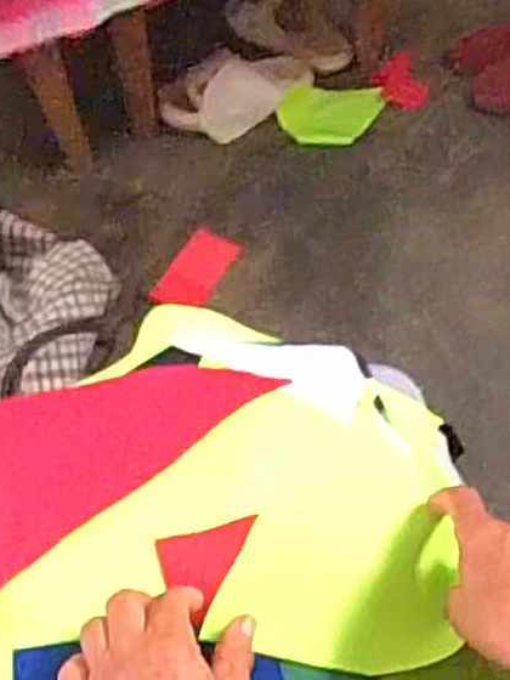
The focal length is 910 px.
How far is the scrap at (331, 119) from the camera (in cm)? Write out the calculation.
Edges: (276, 108), (382, 111)
Physical span ≈ 15.8 cm
Span in the image = sqrt((382 - 276)^2 + (111 - 108)^2) = 106 px
Depth = focal length * physical span / span in the image = 910 * 15.8 / 106 = 135.6 cm
